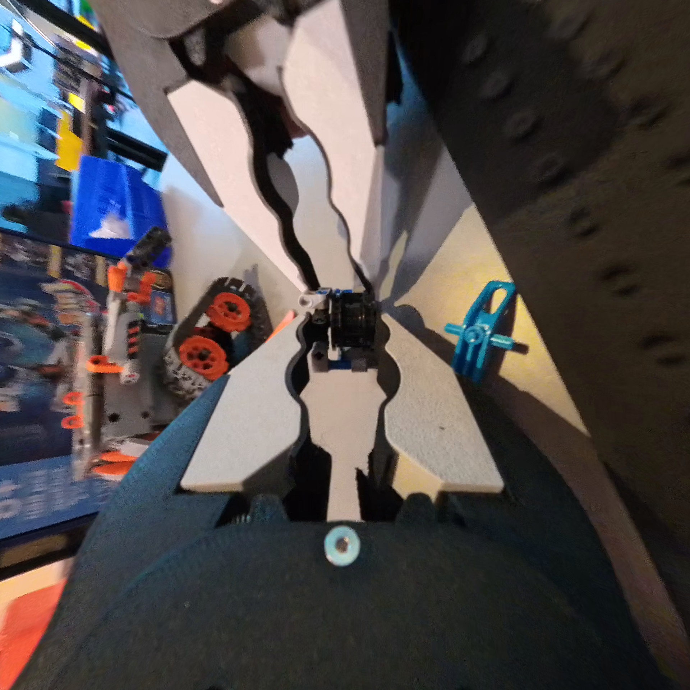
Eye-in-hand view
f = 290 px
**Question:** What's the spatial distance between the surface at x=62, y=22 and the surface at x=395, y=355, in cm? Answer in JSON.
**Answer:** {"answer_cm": 153.6}

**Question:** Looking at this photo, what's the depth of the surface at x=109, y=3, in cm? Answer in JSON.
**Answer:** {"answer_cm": 9.5}

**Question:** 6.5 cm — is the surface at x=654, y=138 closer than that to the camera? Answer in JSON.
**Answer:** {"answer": false}

